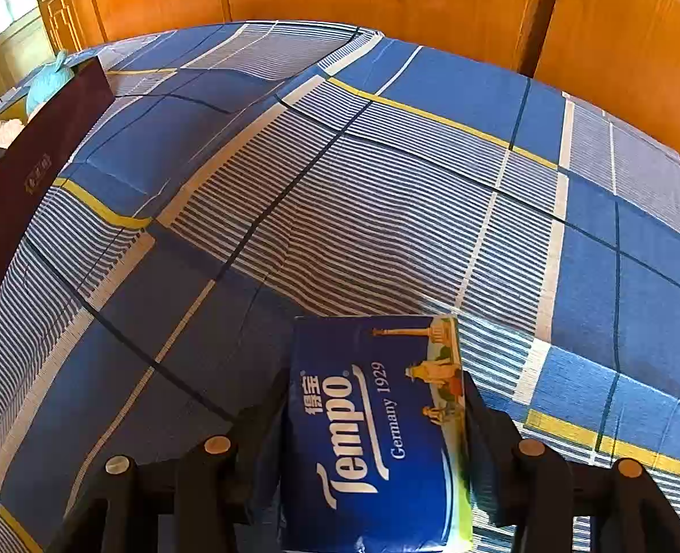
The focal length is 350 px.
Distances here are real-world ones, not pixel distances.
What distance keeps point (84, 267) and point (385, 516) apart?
0.18 metres

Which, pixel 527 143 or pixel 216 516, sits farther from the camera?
pixel 527 143

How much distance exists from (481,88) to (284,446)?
261 mm

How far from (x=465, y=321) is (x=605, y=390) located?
0.07 metres

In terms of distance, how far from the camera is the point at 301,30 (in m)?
0.29

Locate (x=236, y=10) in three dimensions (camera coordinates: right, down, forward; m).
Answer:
(-0.147, -0.354, 0.358)

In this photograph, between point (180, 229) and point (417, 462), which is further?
point (180, 229)

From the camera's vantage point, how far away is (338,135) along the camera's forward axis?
0.634 feet

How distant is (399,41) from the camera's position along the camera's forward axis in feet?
0.84

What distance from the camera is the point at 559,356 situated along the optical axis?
0.399ft

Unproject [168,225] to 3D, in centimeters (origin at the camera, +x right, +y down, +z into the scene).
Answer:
(-8.6, -2.5, 16.0)

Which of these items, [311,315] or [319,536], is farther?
[311,315]

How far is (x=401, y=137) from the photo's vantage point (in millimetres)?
192

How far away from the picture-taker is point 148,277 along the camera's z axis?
14.4 centimetres

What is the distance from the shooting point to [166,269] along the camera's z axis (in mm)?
146

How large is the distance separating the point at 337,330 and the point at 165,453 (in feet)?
0.26

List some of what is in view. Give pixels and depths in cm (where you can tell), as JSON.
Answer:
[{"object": "dark box", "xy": [10, 206]}, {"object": "blue plaid bedsheet", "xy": [382, 206], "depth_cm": 16.5}]

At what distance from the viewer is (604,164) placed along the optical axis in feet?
0.61
